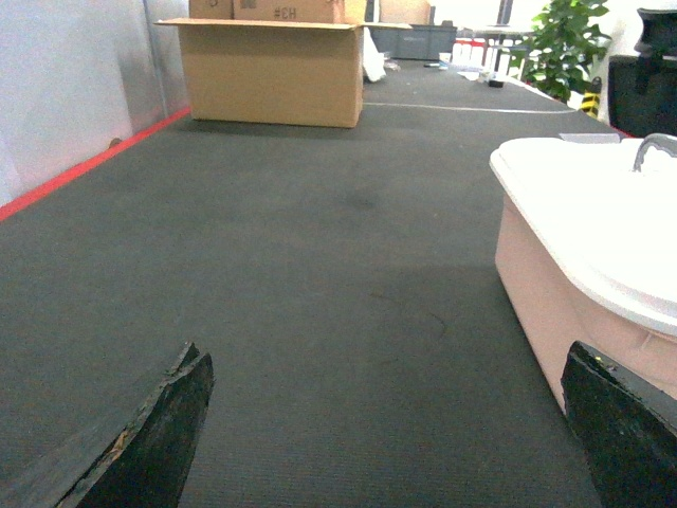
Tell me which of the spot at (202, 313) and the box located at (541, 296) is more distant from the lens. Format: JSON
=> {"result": "spot at (202, 313)"}
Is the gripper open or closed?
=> It is open.
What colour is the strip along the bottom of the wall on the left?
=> Red.
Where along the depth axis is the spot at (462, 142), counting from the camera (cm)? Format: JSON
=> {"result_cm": 106.5}
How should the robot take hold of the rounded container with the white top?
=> It looks too wide to fit between the jaws, so grip it by its rim or the handle on top rather than around its body.
